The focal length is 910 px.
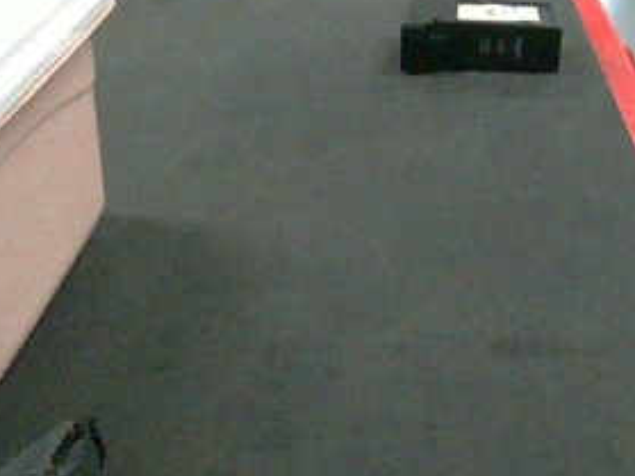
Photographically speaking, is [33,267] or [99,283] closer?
[33,267]

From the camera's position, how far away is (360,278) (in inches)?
20.05

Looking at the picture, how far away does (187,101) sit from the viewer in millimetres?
737

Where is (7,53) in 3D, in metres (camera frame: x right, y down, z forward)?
(-0.126, -0.075, 0.381)

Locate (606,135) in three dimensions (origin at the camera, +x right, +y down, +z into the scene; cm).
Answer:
(21.3, -7.5, 65.8)

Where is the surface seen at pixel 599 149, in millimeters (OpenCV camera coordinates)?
(202, -63, 640)

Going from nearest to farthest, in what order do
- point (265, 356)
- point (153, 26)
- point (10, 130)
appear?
1. point (10, 130)
2. point (265, 356)
3. point (153, 26)

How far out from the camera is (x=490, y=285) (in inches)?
19.60

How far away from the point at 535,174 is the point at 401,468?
289 millimetres

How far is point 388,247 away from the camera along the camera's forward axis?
1.764ft

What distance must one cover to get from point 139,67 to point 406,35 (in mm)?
234

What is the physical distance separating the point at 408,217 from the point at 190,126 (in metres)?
0.21

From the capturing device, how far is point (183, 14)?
3.065 feet

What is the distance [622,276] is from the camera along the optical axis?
1.646ft

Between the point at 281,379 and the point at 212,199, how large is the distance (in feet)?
0.63

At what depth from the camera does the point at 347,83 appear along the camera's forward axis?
76.2 cm

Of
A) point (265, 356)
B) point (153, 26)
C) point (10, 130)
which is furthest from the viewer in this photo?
point (153, 26)

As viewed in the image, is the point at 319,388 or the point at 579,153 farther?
the point at 579,153

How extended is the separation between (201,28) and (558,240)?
1.601 feet

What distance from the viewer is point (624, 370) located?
1.420 feet

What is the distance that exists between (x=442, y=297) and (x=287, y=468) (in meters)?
0.15

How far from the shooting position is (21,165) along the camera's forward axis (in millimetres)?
420
